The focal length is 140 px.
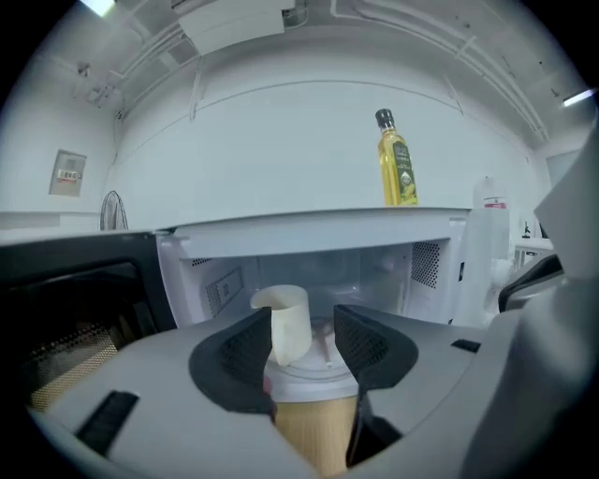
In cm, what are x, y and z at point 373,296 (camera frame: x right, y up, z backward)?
(17.0, -13.2, -29.2)

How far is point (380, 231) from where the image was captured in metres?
0.105

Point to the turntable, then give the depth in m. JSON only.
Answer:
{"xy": [322, 366], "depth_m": 0.152}

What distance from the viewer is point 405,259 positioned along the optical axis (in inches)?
7.38

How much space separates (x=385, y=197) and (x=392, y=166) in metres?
0.060

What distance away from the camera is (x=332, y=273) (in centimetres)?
38.1

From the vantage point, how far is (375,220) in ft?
0.339

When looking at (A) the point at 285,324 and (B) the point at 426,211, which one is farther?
(A) the point at 285,324

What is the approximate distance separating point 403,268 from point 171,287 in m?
0.298

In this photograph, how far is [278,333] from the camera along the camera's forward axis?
15.1cm

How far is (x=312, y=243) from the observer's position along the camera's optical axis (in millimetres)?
106

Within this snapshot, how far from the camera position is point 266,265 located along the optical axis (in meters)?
0.369

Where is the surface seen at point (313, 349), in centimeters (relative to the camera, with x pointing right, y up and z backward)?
(2.0, -17.1, -18.6)

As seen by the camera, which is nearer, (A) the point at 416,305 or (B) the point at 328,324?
(A) the point at 416,305

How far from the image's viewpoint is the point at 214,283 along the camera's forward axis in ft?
0.668

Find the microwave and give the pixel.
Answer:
[436, 248]

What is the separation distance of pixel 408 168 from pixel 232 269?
37.5 cm

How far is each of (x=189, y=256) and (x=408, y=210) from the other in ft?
0.642

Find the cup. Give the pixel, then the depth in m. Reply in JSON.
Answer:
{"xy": [288, 322], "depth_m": 0.153}
